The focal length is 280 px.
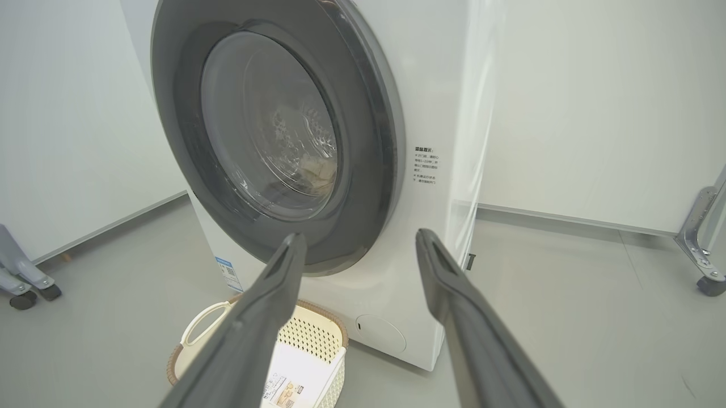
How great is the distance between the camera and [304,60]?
0.34 metres

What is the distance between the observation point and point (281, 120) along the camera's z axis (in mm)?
498

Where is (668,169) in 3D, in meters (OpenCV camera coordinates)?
(0.844, -0.087, 0.743)

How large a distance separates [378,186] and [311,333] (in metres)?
0.39

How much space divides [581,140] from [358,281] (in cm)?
76.5

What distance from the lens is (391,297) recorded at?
0.48 m

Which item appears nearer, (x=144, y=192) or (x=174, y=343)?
(x=174, y=343)

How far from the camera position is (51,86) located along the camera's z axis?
2.969 feet

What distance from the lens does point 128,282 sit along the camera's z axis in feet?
2.93

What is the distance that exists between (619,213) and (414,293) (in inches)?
31.86

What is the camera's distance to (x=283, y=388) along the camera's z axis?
54.9cm

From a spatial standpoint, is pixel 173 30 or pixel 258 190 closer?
pixel 173 30

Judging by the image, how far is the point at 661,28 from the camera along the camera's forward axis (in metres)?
0.62

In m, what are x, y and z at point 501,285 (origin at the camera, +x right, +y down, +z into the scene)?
(0.377, 0.227, 0.759)

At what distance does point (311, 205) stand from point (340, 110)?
0.733 feet

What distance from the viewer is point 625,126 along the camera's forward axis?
0.74 metres

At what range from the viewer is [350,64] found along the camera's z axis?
0.29 metres

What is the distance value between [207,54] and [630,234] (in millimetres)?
1287

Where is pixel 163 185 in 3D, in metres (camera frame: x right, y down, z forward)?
(-0.923, -0.077, 1.308)

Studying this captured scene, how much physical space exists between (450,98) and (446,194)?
0.367 feet

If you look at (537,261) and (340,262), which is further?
(537,261)

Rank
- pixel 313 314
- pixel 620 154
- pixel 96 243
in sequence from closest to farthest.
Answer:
pixel 313 314 → pixel 620 154 → pixel 96 243

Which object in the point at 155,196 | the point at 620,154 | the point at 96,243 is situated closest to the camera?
the point at 620,154
